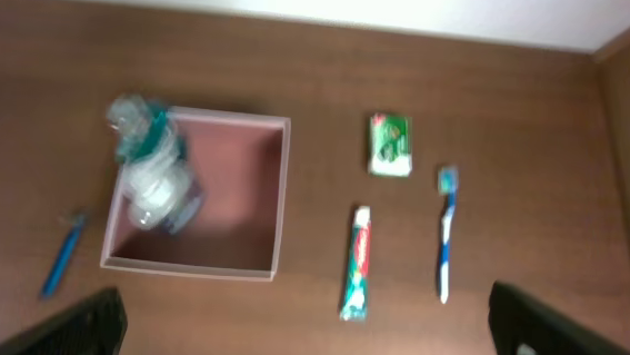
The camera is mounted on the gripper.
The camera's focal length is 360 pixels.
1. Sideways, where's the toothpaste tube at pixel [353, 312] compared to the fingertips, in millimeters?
73 millimeters to the right
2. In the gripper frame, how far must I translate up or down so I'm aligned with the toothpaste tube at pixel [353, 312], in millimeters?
298 millimeters down
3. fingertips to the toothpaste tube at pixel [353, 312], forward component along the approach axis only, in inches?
11.4 inches
